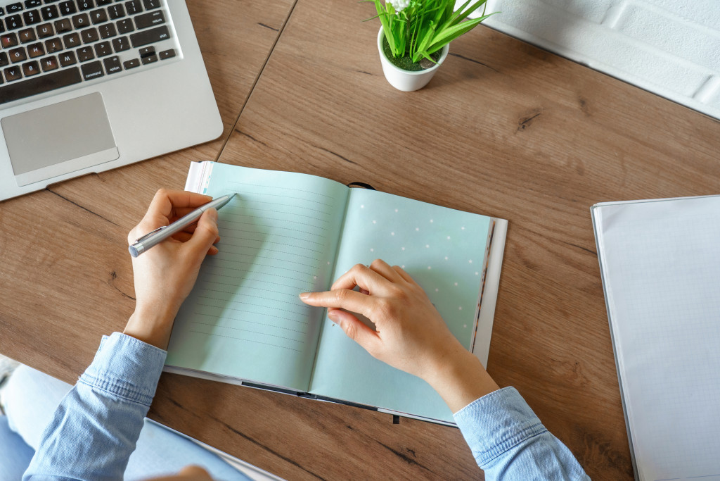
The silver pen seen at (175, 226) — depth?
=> 49.4 cm
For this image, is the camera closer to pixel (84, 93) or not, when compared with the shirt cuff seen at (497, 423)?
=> no
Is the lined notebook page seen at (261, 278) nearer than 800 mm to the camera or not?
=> yes
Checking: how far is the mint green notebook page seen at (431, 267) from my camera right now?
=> 53.5 cm
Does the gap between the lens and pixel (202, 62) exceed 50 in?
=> no
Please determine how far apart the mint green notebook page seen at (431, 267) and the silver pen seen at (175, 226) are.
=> 26.0 cm
